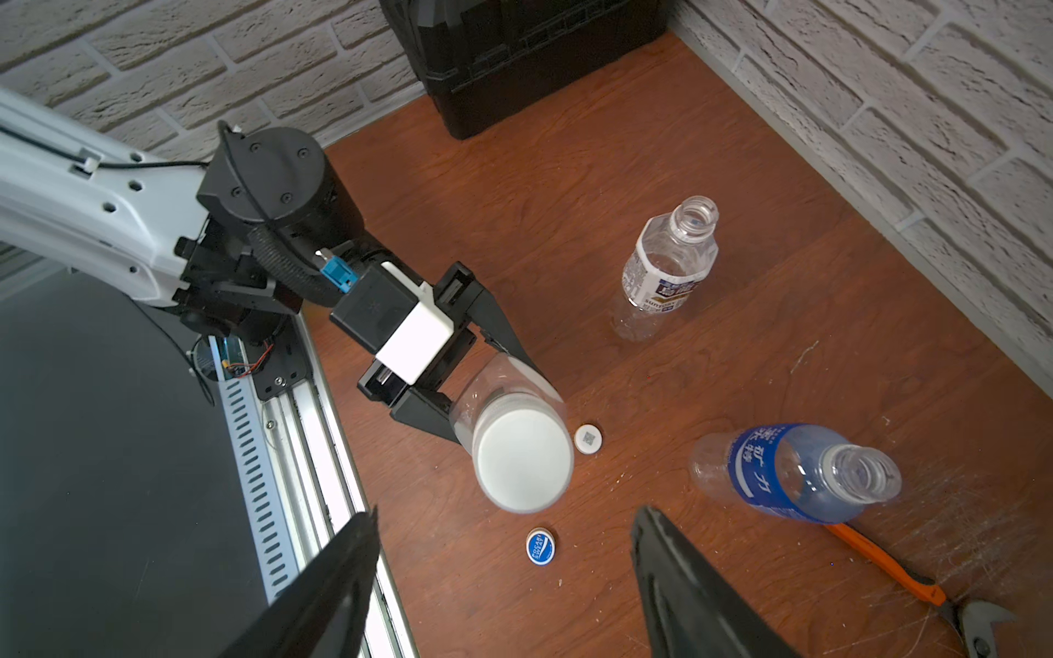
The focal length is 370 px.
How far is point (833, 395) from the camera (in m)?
0.419
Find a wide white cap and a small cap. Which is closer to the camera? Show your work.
Wide white cap: at (521, 437), depth: about 15.2 cm
Small cap: at (539, 540), depth: about 39.3 cm
Comparison: 15.2 < 39.3
Closer to the camera: wide white cap
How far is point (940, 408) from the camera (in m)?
0.408
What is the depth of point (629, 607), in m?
0.374
